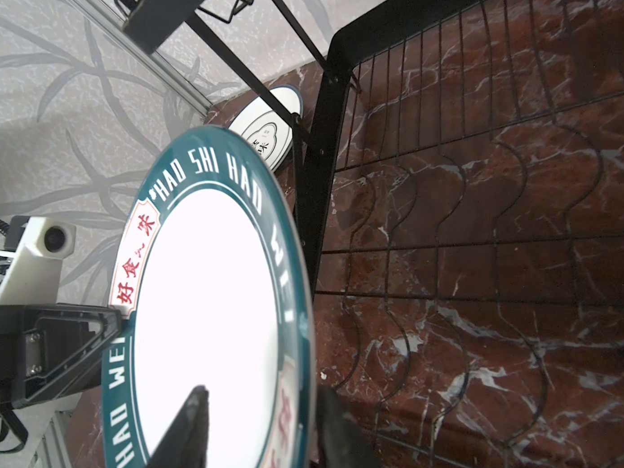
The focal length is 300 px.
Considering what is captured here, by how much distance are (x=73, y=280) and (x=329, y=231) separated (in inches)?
22.33

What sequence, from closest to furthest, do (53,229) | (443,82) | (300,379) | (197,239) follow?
1. (300,379)
2. (197,239)
3. (53,229)
4. (443,82)

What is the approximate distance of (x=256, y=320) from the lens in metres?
0.120

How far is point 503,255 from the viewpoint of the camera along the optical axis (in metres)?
0.248

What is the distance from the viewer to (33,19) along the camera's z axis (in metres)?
0.472

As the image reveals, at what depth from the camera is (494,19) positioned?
1.096ft

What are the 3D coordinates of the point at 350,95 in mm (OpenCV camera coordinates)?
(47, -172, 414)

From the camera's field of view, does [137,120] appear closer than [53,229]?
No

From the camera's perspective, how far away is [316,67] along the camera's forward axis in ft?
1.620

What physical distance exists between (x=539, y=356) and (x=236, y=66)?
0.893 ft

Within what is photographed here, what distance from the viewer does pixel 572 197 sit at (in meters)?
0.241

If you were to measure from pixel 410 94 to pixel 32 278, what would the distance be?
41.0cm

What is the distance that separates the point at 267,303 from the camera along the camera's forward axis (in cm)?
11.4

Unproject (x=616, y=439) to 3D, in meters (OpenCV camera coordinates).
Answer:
(0.153, 0.098, 0.188)

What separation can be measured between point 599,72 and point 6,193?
2.616 ft

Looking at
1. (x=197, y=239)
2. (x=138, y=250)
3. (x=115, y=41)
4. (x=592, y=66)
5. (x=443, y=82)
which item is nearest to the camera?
(x=197, y=239)

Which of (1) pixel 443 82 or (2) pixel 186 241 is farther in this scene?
(1) pixel 443 82

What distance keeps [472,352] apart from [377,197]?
151mm

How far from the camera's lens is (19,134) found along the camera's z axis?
472 mm

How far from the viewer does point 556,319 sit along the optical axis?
0.718 ft

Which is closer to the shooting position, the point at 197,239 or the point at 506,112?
the point at 197,239

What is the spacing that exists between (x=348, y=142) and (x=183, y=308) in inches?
9.88

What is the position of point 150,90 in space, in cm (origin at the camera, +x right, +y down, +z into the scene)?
(-38.2, -31.5, 65.1)
